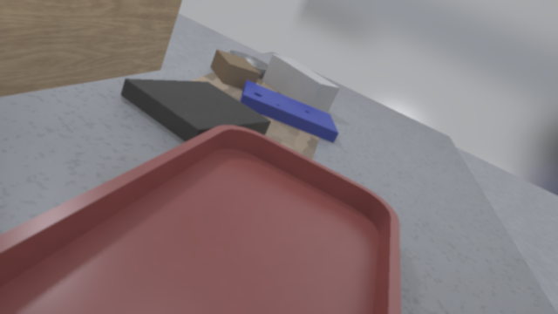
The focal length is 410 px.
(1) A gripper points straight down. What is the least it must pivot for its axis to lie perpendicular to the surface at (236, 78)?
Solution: 90 deg
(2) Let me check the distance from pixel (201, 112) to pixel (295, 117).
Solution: 19.4 centimetres
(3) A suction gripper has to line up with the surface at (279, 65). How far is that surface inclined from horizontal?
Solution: 90 deg
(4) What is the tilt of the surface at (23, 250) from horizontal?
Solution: 90 deg
